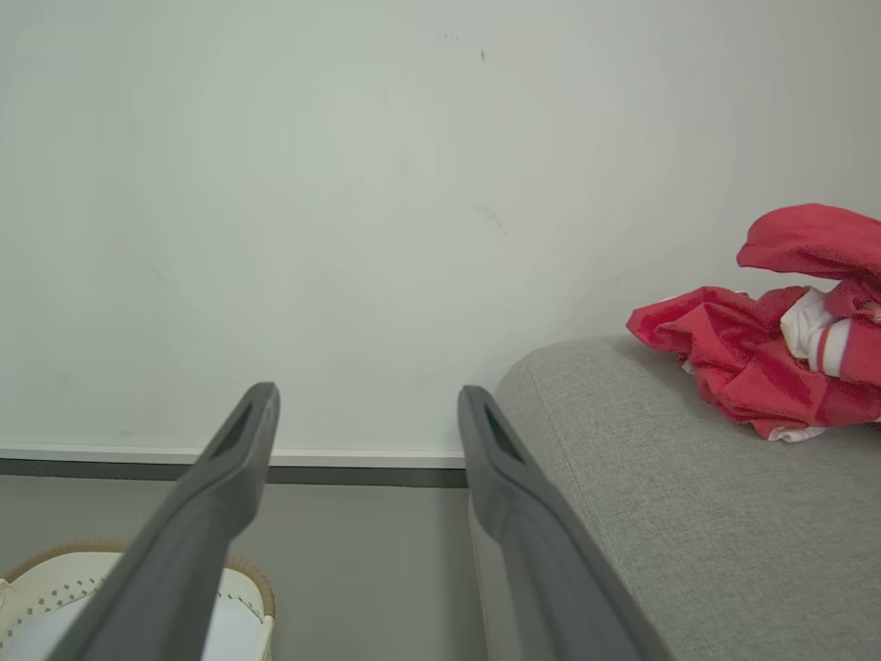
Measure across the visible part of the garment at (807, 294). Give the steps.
Real size ≈ 15.0 cm
Opposite edges: (796, 440), (814, 205)
Size in the image = sqrt((814 - 796)^2 + (440 - 205)^2) = 236 px
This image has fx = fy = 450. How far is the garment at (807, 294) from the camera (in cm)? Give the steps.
Depth = focal length * real size / size in the image = 450 * 15.0 / 236 = 28.6 cm
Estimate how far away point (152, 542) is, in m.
0.067
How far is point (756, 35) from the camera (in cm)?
42.0
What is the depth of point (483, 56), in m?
0.453
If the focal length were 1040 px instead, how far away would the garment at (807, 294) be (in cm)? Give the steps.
Depth = focal length * real size / size in the image = 1040 * 15.0 / 236 = 66.1 cm
